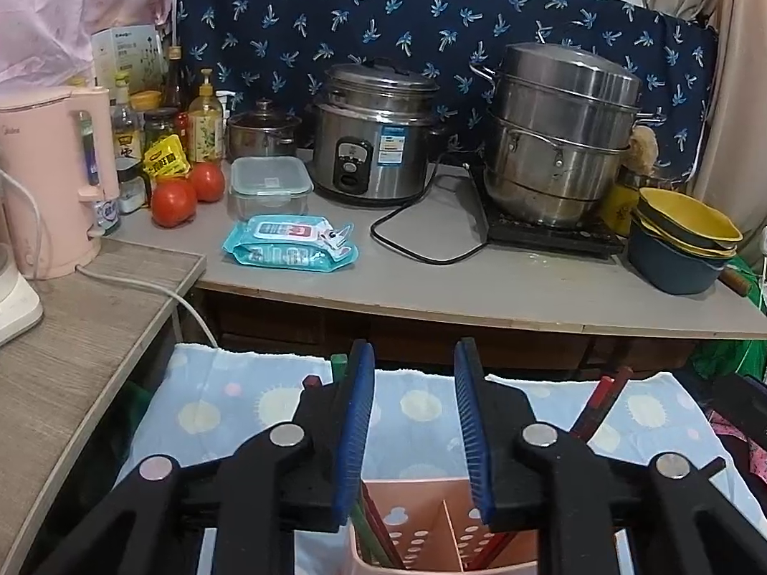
<question>For my lab report, what is the width of the rice cooker located at <374, 112>?</question>
<answer>Roughly 0.233 m</answer>
<question>ok so the rice cooker located at <374, 112> and the pink perforated utensil basket located at <434, 525>, which one is further away from the camera in this shot</question>
<answer>The rice cooker</answer>
